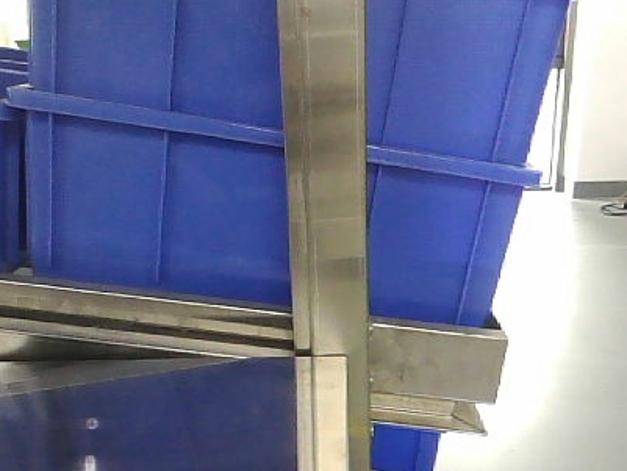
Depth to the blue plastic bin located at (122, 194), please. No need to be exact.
Around 71 cm.
